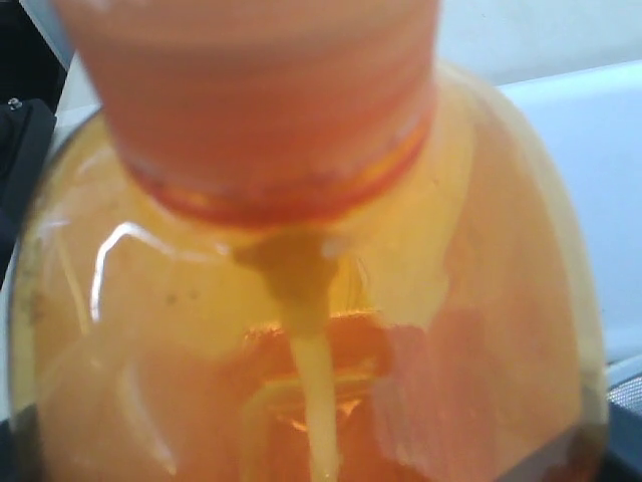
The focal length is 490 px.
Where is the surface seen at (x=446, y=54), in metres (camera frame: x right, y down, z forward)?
(0.101, -0.130, 0.392)

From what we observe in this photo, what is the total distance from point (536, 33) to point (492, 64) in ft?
0.166

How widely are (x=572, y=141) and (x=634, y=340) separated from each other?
135 millimetres

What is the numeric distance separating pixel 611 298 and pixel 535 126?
12.8 centimetres

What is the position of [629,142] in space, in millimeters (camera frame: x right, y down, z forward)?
(195, -49, 314)

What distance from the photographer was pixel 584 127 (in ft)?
1.071

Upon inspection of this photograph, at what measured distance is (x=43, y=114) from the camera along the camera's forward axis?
1.279 ft

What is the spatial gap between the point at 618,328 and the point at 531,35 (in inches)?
9.65

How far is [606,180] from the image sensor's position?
0.300 meters

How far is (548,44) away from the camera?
0.382 metres

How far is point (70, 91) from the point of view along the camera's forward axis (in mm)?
441

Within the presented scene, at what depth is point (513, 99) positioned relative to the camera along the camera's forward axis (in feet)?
1.152

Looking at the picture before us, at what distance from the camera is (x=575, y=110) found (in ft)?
1.102

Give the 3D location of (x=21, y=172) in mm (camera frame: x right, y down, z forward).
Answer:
(-212, -34, 356)

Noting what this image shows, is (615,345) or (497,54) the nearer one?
(615,345)

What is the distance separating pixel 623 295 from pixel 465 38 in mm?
237

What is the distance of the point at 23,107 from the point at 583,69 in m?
0.416

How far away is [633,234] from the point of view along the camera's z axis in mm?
276

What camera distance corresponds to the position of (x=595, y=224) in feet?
0.931
